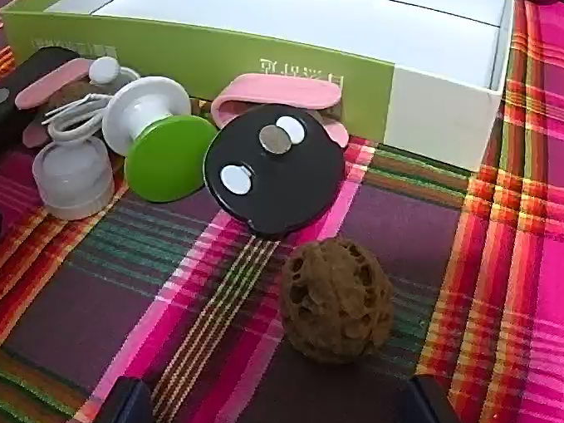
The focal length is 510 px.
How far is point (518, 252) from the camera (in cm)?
15.4
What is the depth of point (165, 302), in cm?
14.6
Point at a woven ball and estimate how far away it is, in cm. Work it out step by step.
Location: (336, 295)
Edge pixels: (337, 238), (337, 363)
Span in pixels = 363 - 238 = 125 px
Physical span ~ 3.1 cm
Distance from the camera = focal length * physical span / span in pixels = 510 * 3.1 / 125 = 12.6 cm
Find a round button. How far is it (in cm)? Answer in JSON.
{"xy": [234, 179], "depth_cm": 15.6}
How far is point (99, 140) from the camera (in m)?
0.169
